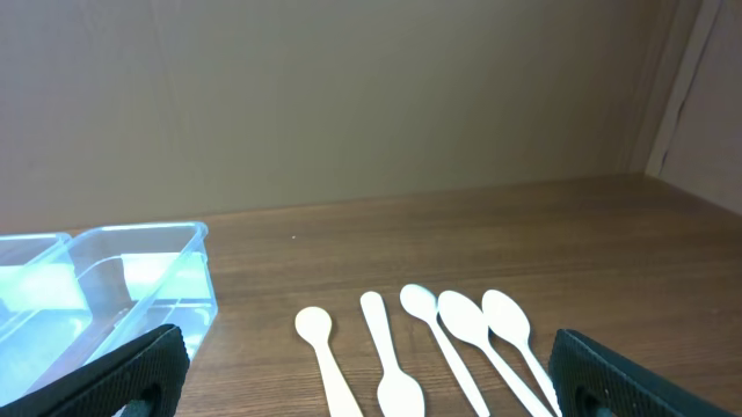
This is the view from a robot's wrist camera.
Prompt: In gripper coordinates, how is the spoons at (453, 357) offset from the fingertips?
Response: Right: 2.9 inches, down: 7.1 inches and forward: 6.6 inches.

